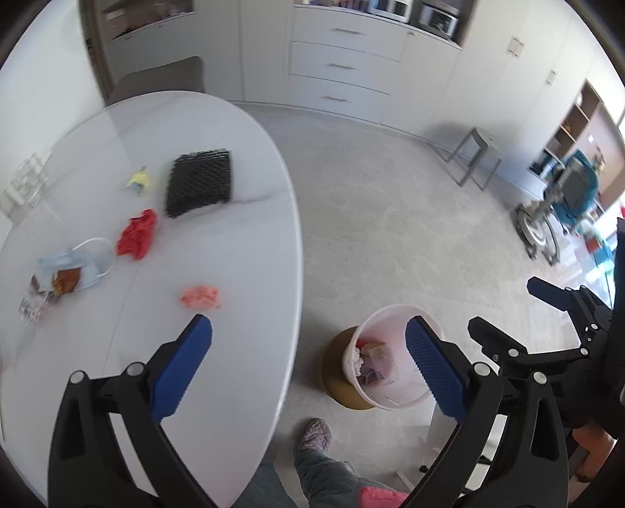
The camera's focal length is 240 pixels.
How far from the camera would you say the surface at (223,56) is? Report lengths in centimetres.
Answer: 138.0 centimetres
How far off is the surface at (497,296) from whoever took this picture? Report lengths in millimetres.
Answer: 1172 millimetres
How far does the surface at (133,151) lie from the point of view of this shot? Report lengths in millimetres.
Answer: 402 millimetres
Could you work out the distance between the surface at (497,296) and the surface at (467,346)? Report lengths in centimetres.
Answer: 44.1 centimetres
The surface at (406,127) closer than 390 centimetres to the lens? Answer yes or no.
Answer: Yes
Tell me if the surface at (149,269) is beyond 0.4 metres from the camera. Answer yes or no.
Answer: No
